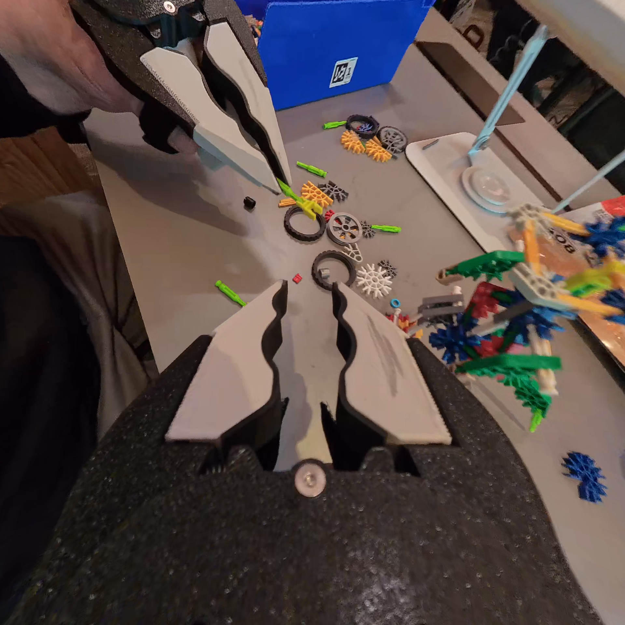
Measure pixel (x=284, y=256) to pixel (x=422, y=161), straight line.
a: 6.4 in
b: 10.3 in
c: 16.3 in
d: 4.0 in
b: 10.3 in

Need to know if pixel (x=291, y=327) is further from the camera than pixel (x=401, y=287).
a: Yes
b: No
b: No

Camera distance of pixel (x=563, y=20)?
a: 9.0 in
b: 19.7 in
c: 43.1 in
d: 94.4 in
a: 9.0 in

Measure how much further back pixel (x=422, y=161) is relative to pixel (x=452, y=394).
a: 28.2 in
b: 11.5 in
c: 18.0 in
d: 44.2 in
b: 11.5 in

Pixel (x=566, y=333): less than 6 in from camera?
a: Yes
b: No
b: No

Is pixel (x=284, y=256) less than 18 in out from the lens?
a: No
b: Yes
b: Yes

